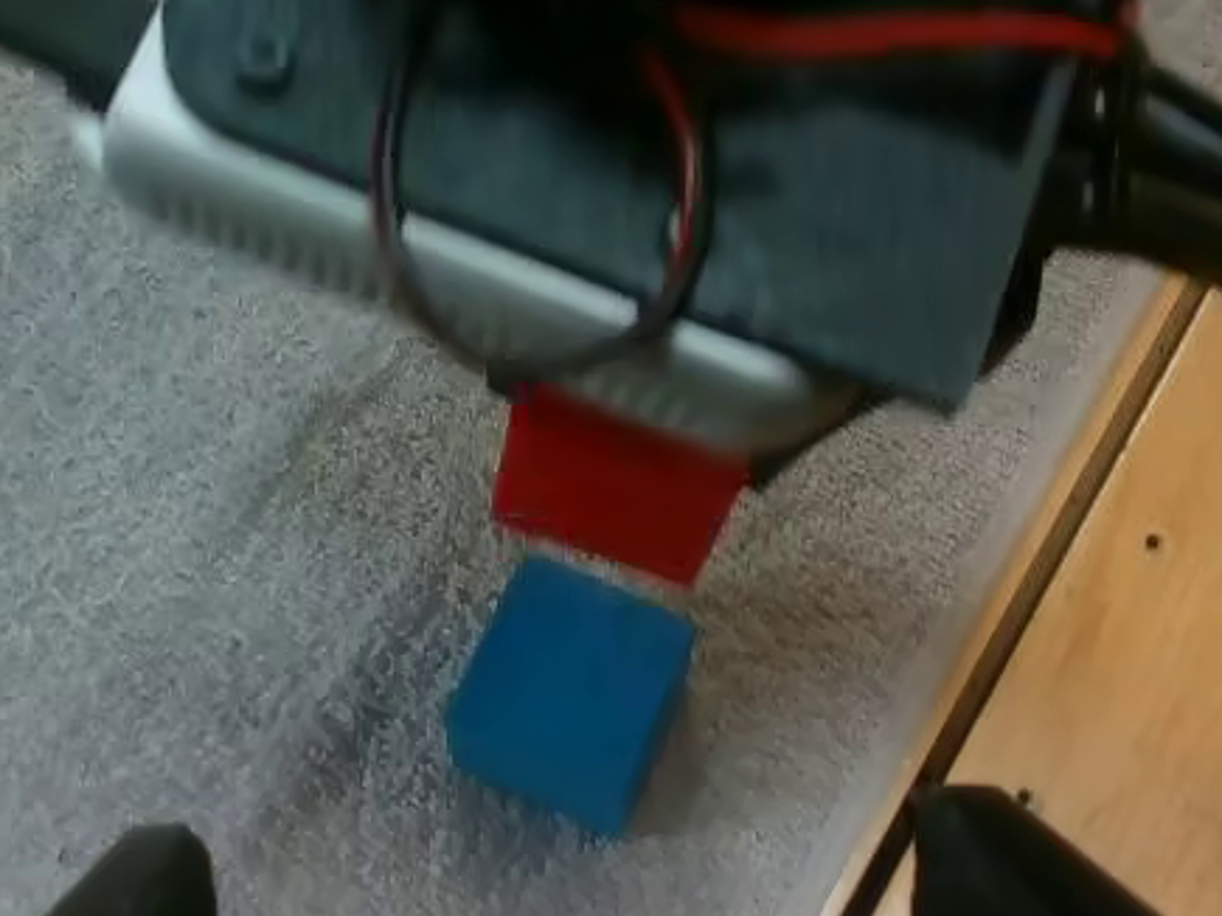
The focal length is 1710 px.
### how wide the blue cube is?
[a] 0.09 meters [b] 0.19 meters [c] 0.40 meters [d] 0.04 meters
d

